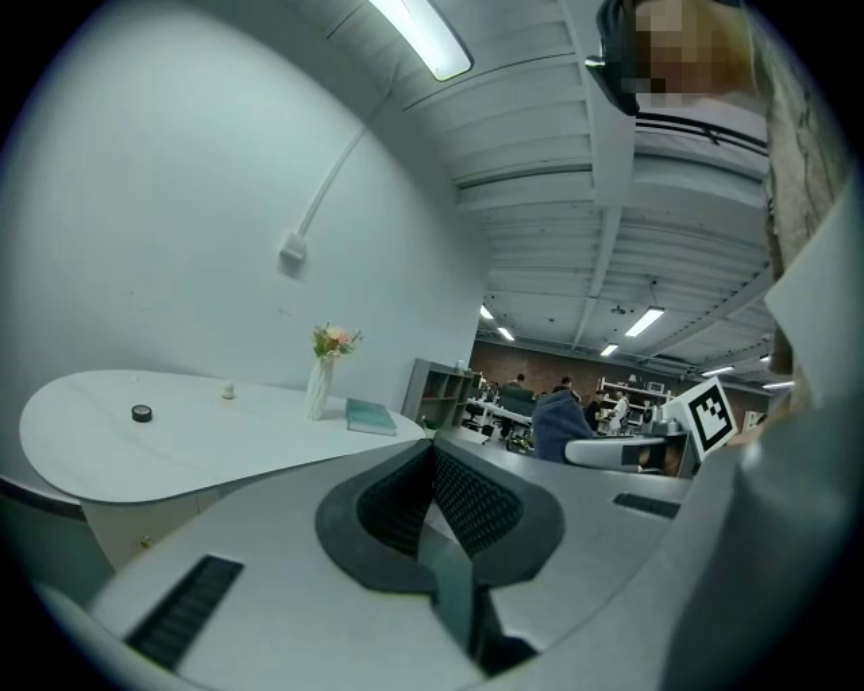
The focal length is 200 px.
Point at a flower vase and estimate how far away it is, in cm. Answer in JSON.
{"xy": [321, 367], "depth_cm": 55.7}
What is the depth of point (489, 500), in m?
0.067
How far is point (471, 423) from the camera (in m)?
4.259
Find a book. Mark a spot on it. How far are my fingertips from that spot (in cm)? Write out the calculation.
Where the fingertips would meet: pixel (446, 438), depth ≈ 11.0 cm
Book: pixel (369, 416), depth ≈ 68.0 cm
Ahead = object depth − fingertip depth = 68.0 − 11.0 = 57.0 cm
Right of the fingertips ≈ -22.8 cm
Down from the fingertips ≈ 19.9 cm
Straight-line distance = √(ahead² + right² + down²) = √(57.0² + (-22.8)² + 19.9²) = 64.5 cm
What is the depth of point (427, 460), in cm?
9.7
